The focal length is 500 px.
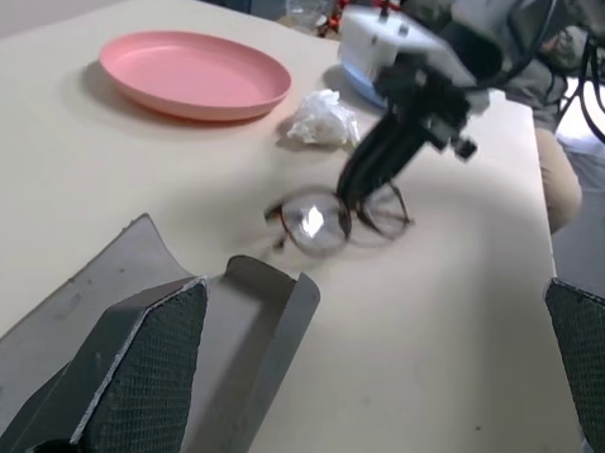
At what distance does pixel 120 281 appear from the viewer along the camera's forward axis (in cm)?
28.9

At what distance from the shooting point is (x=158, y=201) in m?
0.370

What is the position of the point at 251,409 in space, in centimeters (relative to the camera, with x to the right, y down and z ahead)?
(-2.3, 8.4, 22.6)

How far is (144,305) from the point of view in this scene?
78 millimetres

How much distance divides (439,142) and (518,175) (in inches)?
9.81

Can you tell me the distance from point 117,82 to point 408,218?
294 mm

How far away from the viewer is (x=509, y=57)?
1.006ft

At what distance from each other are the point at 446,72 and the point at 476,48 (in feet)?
0.147

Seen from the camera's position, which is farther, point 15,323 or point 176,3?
point 176,3

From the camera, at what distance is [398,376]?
0.902 feet

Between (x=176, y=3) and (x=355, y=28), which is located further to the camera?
(x=176, y=3)

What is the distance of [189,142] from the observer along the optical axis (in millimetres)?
450

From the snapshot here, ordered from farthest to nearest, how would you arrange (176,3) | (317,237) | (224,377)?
(176,3) → (317,237) → (224,377)

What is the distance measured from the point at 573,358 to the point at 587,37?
0.327m

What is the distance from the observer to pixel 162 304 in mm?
81

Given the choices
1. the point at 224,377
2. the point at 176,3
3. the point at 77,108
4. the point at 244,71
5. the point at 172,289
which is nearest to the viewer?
the point at 172,289

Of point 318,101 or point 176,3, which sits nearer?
point 318,101

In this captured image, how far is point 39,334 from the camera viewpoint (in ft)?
0.831

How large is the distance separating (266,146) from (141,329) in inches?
16.07

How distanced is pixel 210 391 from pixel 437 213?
0.256 meters

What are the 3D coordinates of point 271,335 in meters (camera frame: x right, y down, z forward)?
(-0.017, 0.062, 0.279)

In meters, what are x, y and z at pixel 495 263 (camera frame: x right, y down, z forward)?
(0.149, 0.029, 0.377)

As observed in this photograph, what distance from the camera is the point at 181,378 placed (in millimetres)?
87
